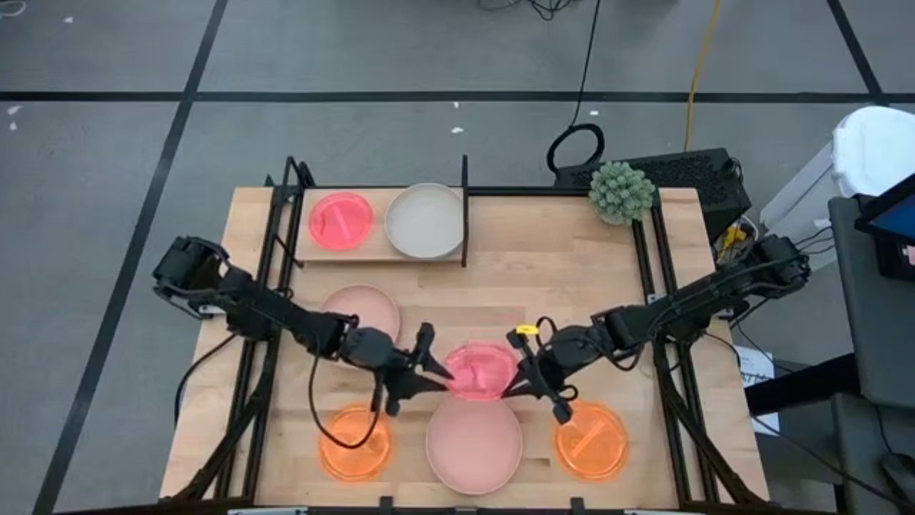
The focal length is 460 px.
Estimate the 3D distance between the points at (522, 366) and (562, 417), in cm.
10.5
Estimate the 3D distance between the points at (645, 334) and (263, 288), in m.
0.605
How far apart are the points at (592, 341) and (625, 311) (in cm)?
9.5
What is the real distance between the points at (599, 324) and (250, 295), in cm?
55.4
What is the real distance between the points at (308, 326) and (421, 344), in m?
0.195
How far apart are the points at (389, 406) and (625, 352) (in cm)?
42.5
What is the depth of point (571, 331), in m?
0.707
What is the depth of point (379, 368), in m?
0.811
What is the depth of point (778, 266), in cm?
67.2
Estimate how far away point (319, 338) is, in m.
0.776
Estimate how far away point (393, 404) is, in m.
0.831
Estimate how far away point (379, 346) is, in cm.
74.2
